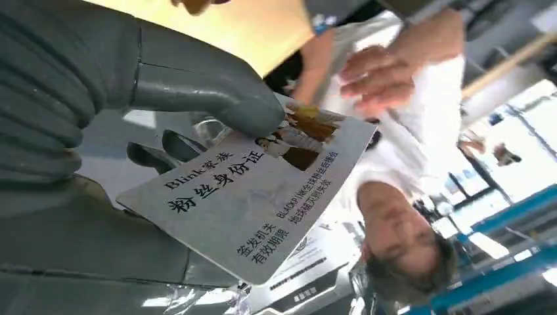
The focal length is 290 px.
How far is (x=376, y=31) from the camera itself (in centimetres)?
70.8

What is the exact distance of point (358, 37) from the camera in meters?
0.71
